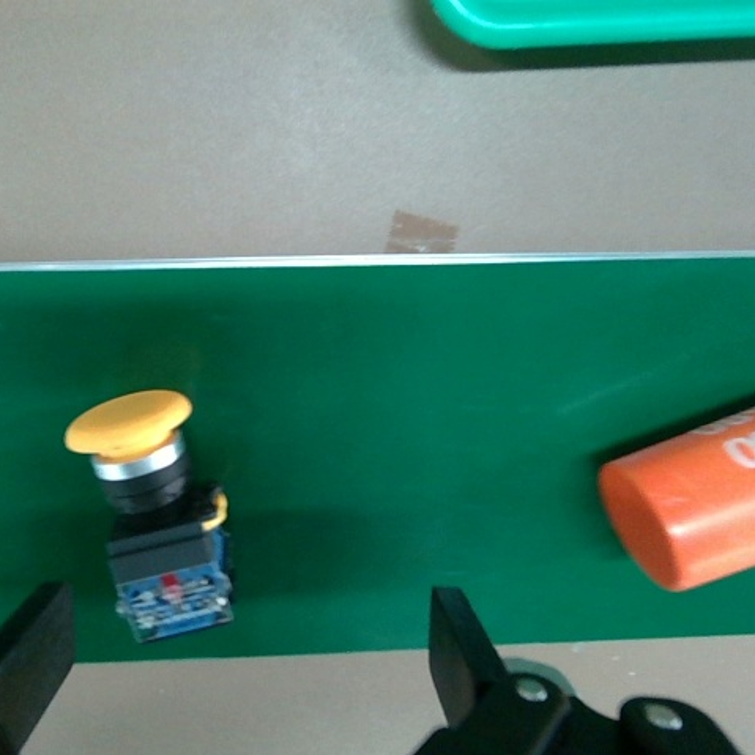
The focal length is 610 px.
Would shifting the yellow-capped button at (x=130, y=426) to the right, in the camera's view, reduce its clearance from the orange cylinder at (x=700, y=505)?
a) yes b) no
a) yes
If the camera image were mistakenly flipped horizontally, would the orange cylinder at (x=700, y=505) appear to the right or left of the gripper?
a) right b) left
b) left
